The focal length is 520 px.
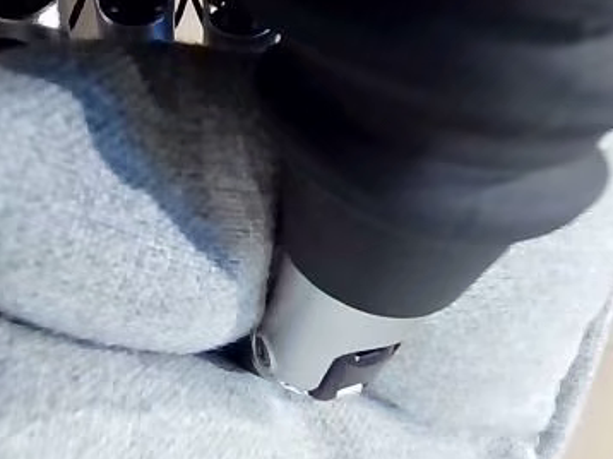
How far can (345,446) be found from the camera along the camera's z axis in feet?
0.304

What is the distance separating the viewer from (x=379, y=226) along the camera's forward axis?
68 millimetres

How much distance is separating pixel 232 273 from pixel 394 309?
0.024 meters

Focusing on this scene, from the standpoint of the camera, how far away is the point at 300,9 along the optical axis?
6.1 cm

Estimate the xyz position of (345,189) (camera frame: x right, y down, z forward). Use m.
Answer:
(0.005, -0.005, 0.065)

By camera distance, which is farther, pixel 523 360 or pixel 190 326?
pixel 523 360

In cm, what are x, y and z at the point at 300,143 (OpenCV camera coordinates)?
(-0.1, -1.1, 6.6)

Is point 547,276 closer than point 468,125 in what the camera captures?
No

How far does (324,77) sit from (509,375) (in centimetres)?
7.1

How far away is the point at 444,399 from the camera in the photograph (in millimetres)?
105

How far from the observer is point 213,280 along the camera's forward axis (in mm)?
70

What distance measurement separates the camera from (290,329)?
80 mm

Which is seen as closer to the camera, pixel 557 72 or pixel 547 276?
pixel 557 72

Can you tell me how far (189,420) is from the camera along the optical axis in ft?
0.248

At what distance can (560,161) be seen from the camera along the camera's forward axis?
2.61 inches

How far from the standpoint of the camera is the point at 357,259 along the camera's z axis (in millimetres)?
72

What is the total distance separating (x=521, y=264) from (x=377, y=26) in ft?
0.154

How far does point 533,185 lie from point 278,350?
0.044 meters

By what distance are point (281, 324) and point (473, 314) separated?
0.032m

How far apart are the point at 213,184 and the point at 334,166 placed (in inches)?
0.63

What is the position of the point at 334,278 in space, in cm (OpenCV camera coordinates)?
(0.4, 0.7, 7.2)
